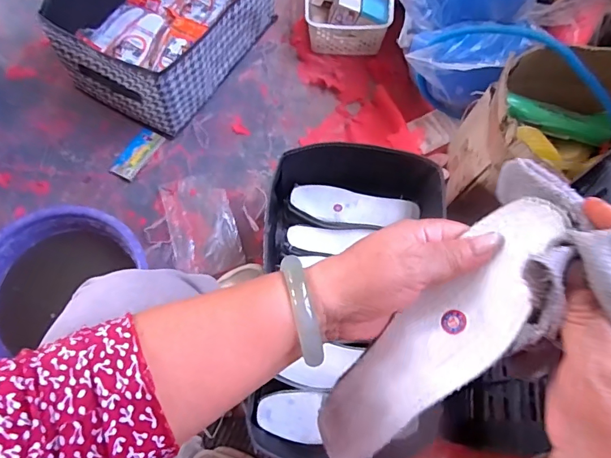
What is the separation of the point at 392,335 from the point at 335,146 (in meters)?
0.541

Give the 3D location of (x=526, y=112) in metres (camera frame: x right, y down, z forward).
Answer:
(0.375, -0.198, 0.777)

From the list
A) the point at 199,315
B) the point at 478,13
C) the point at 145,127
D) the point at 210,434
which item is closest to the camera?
the point at 199,315

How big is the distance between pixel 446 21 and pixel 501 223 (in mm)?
699

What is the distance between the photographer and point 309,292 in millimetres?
281

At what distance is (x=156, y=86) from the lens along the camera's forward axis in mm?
811

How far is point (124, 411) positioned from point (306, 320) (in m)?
0.118

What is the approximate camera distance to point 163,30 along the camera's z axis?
3.175 feet

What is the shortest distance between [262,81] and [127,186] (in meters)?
0.389

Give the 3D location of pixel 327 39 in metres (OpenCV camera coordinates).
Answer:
(0.048, -0.430, 1.025)

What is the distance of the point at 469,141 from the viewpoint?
83.3cm

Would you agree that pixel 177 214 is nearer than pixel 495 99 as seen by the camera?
No

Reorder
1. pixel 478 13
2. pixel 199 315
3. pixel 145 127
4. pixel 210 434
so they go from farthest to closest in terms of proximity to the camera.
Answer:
1. pixel 145 127
2. pixel 478 13
3. pixel 210 434
4. pixel 199 315

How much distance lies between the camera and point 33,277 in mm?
770

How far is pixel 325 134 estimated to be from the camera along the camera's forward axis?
3.235ft

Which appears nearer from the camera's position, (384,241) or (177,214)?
(384,241)

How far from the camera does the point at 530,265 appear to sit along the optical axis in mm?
232

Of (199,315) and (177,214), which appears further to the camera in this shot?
(177,214)

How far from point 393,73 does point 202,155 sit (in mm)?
480

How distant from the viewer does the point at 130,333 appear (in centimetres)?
26.8

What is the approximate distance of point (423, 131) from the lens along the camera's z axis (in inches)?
38.31

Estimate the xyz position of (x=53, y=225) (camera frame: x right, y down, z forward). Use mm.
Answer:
(-448, -5, 766)

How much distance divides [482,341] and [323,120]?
2.622 feet
